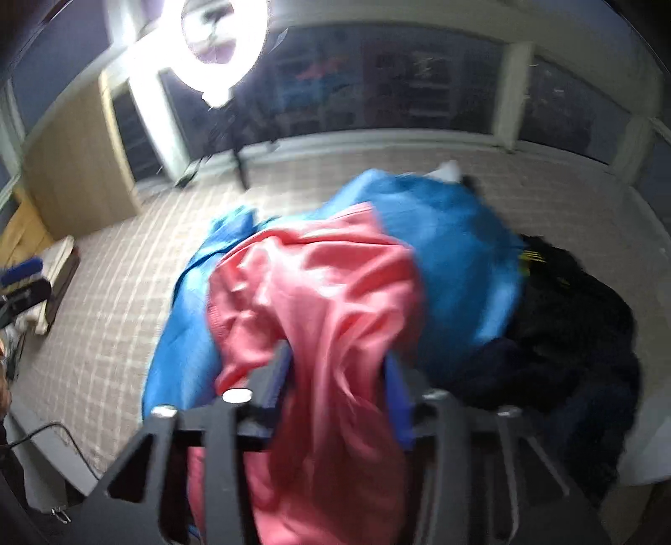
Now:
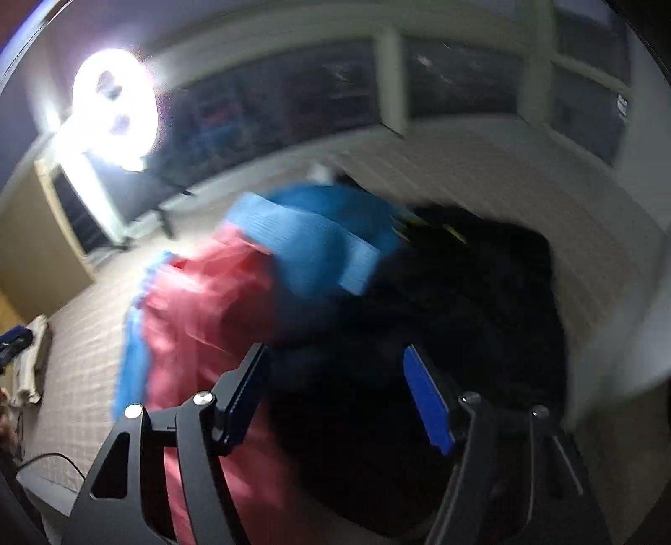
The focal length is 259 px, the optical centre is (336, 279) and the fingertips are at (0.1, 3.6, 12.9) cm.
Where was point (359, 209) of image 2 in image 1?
[488, 227]
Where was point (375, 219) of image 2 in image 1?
[502, 243]
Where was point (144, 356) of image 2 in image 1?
[203, 344]
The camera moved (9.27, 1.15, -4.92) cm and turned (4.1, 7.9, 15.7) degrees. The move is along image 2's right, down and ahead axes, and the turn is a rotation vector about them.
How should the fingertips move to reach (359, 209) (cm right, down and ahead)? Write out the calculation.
Match in image 1: (488, 227)
Lens distortion: too large to triangulate
Estimated depth ≈ 34.3 cm
Right of the camera ≈ 3.2 cm
Down from the camera ≈ -9.4 cm
From the fingertips = (right, down, depth) - fingertips = (3.2, -9.4, 34.3) - (0.1, 3.6, 12.9) = (3.1, -13.0, 21.4) cm
Would the fingertips close on that exact spot? no
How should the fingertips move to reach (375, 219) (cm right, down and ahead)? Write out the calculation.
Match in image 1: (502, 243)
Lens distortion: too large to triangulate
Estimated depth ≈ 34.4 cm
Right of the camera ≈ 5.4 cm
Down from the camera ≈ -8.2 cm
From the fingertips = (right, down, depth) - fingertips = (5.4, -8.2, 34.4) - (0.1, 3.6, 12.9) = (5.3, -11.8, 21.5) cm
Would the fingertips close on that exact spot? no
